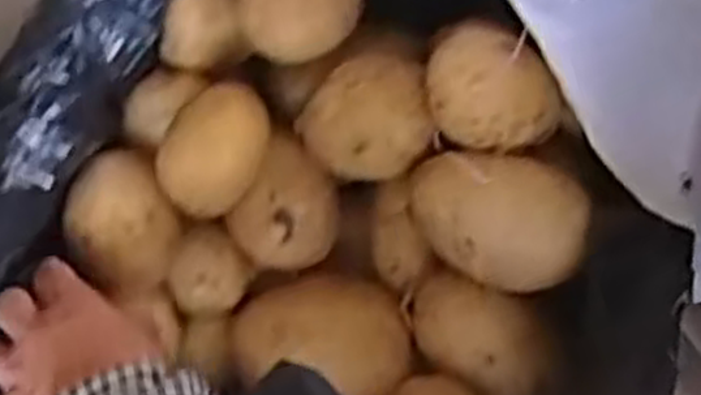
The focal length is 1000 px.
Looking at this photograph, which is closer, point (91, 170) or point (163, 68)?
point (91, 170)

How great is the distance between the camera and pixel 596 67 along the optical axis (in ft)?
1.532

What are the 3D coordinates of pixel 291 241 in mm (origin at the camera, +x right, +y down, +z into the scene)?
(-36, 27, 600)

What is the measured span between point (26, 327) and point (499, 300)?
262 mm

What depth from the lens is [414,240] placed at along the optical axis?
0.611 meters

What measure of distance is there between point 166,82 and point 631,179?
287mm

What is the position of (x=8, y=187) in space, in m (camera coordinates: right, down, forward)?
(-0.170, -0.005, 0.493)

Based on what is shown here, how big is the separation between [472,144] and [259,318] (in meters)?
0.168

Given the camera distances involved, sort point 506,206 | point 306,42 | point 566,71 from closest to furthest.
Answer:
1. point 566,71
2. point 506,206
3. point 306,42

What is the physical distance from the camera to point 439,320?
57.5 centimetres

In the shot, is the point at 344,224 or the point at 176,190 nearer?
the point at 176,190

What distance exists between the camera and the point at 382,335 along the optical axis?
1.931ft

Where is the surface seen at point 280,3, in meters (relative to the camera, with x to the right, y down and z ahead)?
(-0.040, -0.113, 0.574)

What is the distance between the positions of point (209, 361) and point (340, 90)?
0.637 ft

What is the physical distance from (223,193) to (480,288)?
158 mm

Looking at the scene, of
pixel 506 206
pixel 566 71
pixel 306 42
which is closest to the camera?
pixel 566 71

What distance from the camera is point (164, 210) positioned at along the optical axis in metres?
0.553

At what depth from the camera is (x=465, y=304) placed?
57.9 cm

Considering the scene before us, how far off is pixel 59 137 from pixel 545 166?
0.264 meters

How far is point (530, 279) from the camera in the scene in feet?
1.793

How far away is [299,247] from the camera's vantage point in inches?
23.77

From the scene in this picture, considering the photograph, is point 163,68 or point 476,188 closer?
point 476,188

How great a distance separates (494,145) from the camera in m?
0.553
